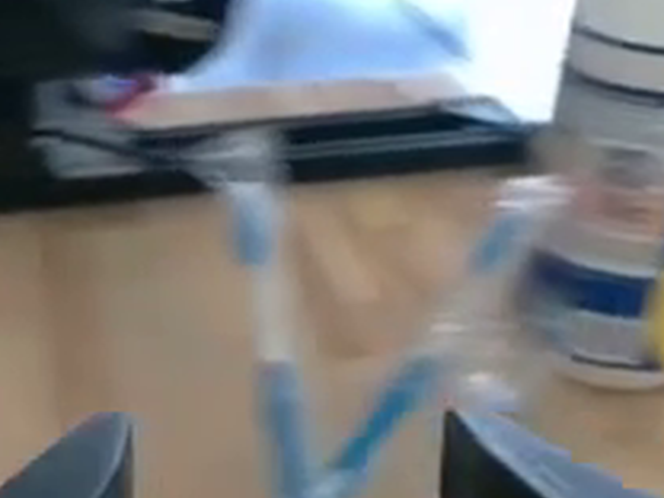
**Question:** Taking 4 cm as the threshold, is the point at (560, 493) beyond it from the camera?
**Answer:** yep

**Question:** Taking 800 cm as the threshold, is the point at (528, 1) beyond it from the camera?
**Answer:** nope

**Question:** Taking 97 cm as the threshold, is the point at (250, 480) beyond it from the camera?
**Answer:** nope

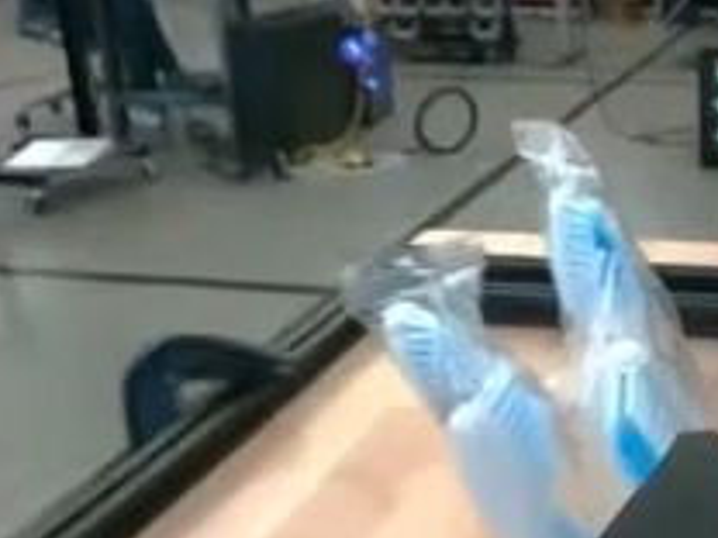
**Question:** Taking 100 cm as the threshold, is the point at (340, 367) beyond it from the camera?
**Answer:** nope

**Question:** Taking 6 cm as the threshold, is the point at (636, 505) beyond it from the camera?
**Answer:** yep

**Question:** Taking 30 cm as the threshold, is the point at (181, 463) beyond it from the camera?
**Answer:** yep

